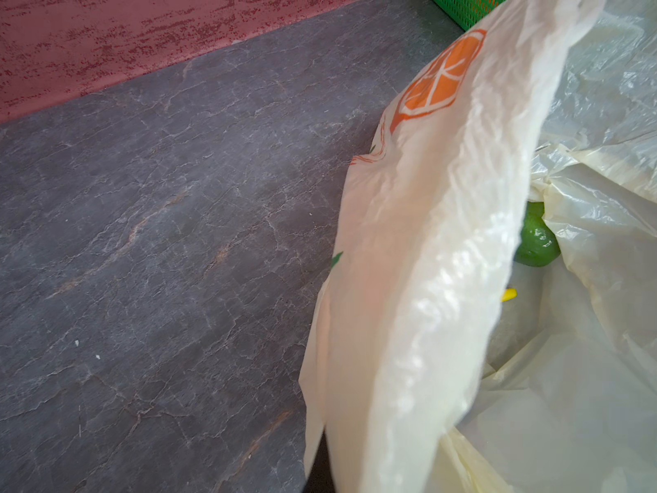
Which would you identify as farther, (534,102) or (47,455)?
(47,455)

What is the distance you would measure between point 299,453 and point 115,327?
22.0 cm

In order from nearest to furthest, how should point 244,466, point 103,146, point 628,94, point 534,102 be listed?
point 534,102 < point 628,94 < point 244,466 < point 103,146

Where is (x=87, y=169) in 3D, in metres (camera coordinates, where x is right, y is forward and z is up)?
(-0.318, 0.395, 0.096)

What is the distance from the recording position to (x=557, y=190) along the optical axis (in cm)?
18.7

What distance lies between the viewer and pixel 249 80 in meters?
0.44

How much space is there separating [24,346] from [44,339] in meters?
0.02

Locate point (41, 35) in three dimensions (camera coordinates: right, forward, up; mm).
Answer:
(-393, 413, 272)

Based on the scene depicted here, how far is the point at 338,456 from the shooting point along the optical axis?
2.57 inches

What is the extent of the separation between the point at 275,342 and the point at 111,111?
0.42 meters

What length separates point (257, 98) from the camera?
16.60 inches

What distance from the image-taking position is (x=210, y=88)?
0.44 meters

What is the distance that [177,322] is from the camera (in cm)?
29.7

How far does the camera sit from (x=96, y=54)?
45.1 centimetres

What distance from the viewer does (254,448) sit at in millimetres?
244

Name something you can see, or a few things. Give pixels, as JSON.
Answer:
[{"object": "green round fruit", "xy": [536, 241]}]

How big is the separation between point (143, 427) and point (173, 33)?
51.9cm

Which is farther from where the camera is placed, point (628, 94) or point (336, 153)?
point (336, 153)
